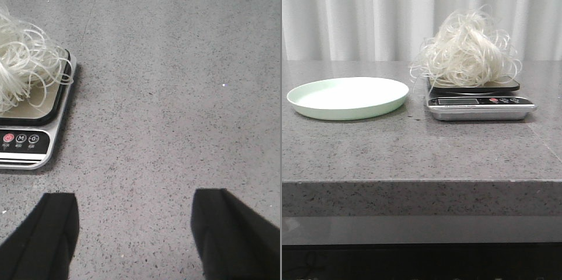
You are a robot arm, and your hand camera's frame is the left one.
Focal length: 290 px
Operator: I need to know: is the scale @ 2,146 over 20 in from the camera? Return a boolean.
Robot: False
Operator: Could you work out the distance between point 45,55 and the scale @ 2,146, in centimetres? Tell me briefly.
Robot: The distance from point 45,55 to the scale @ 2,146 is 12.3 cm.
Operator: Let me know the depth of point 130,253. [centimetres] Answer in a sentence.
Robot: From where the picture was taken, point 130,253 is about 27.2 cm away.
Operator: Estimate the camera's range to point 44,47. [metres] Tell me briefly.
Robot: The depth of point 44,47 is 0.334 m.
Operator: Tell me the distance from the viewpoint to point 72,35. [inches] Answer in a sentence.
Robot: From where the picture was taken, point 72,35 is about 19.8 in away.
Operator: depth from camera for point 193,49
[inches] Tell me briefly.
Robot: The distance between the lens and point 193,49 is 18.9 in.
